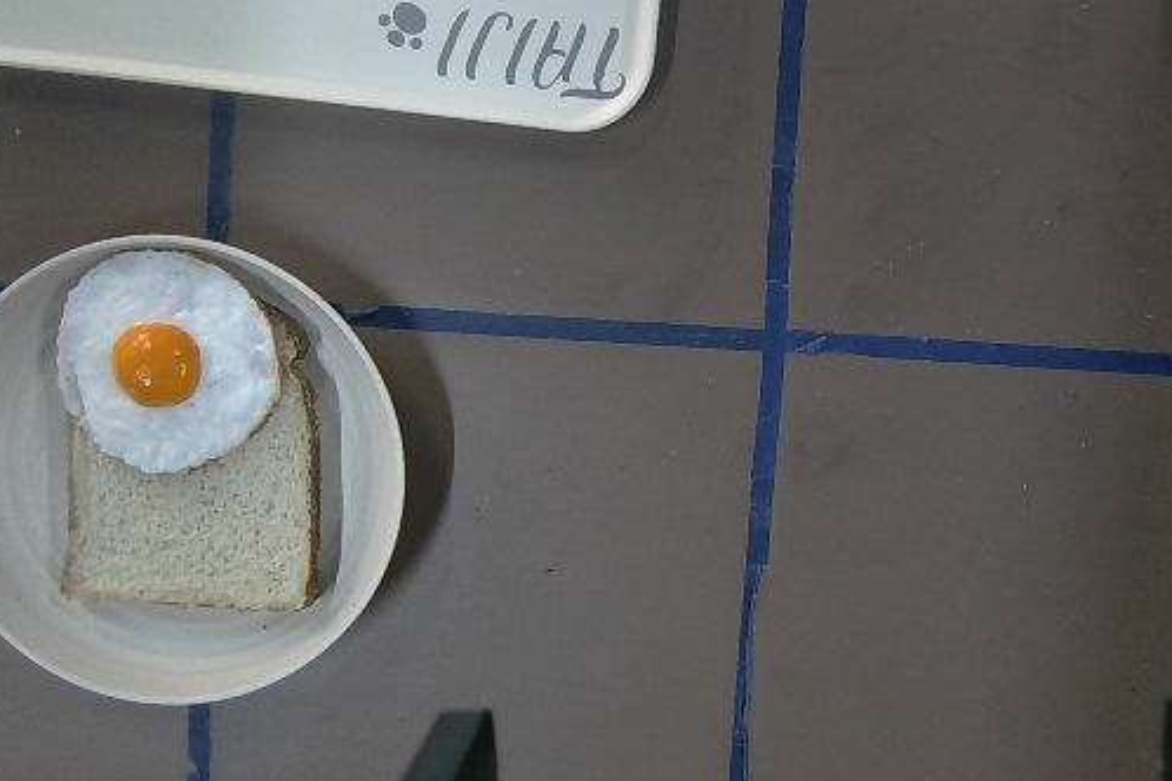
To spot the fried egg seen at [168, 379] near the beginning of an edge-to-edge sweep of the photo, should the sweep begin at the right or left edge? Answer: left
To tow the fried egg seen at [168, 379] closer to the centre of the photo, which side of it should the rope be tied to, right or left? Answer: right
